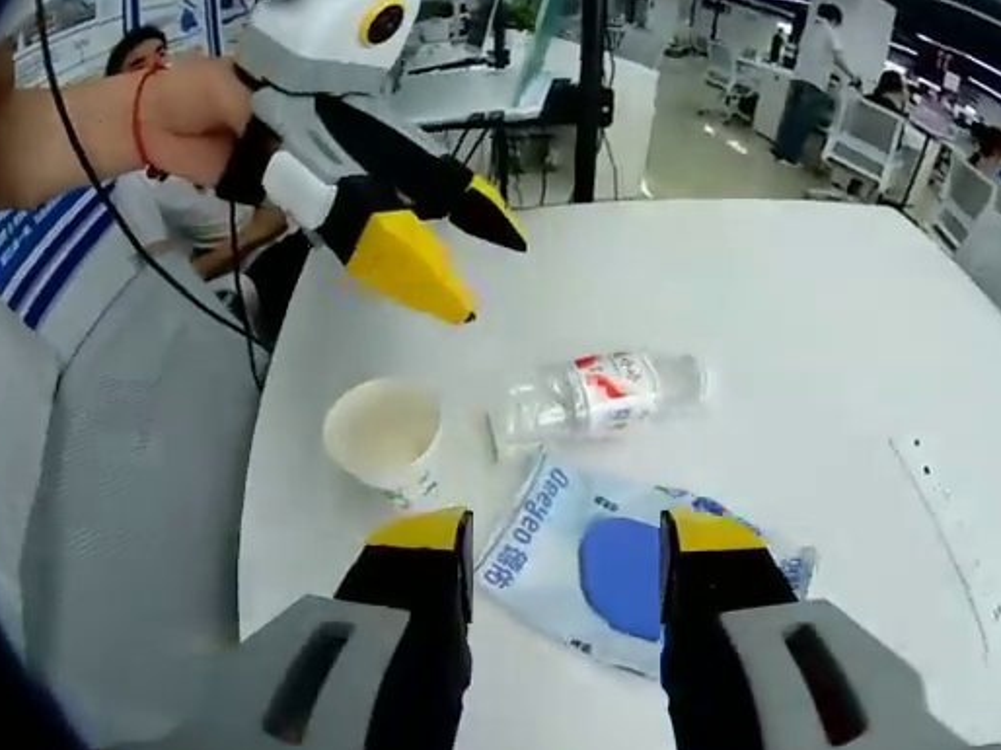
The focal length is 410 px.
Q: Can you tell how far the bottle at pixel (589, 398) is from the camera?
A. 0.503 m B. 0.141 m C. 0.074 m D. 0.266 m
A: D.
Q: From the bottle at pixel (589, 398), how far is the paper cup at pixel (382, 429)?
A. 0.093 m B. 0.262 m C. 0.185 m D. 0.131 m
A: D.
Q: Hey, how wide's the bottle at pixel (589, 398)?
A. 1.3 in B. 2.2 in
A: B.
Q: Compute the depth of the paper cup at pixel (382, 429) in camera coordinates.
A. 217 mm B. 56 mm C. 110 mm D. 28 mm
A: A.
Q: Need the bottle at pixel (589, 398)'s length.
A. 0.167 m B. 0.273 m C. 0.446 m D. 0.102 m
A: A.
